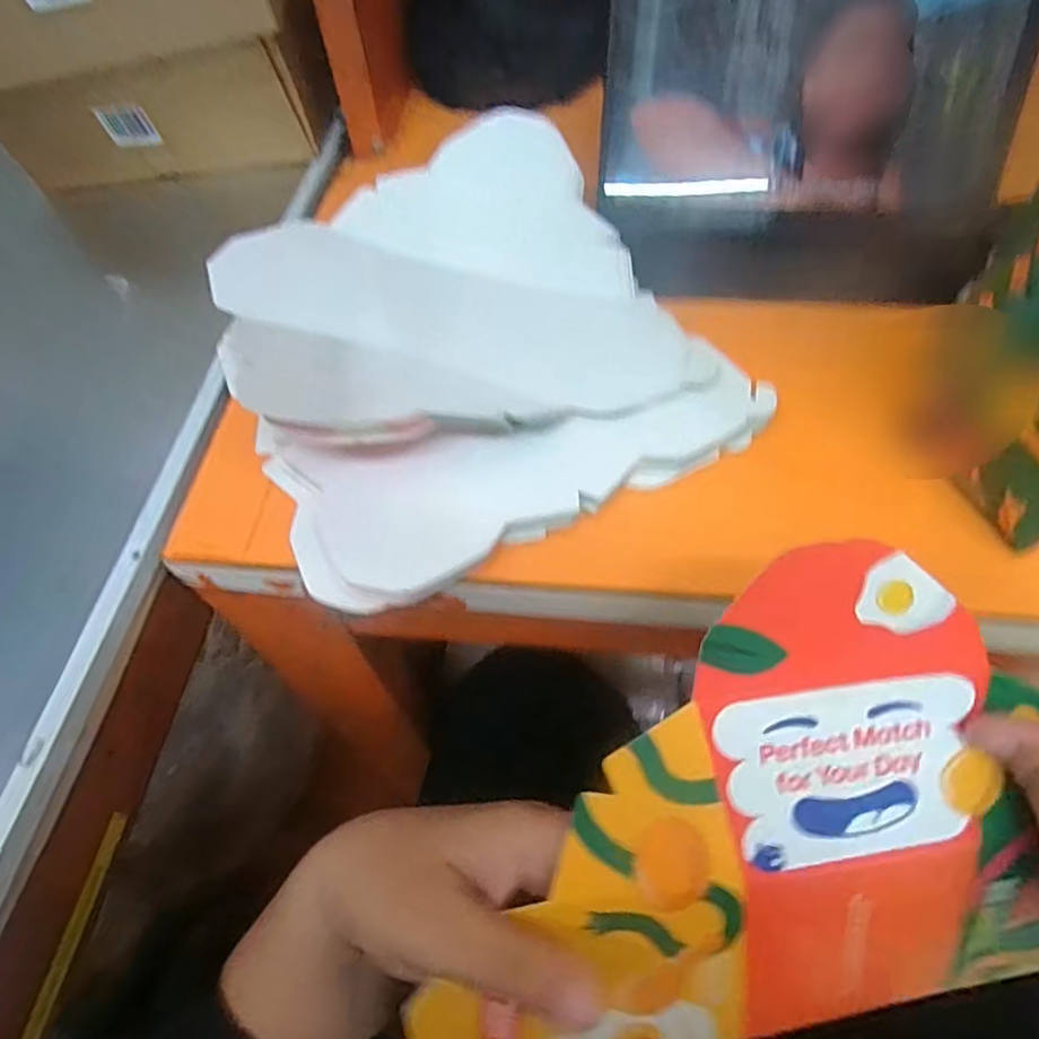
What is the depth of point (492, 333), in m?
0.352
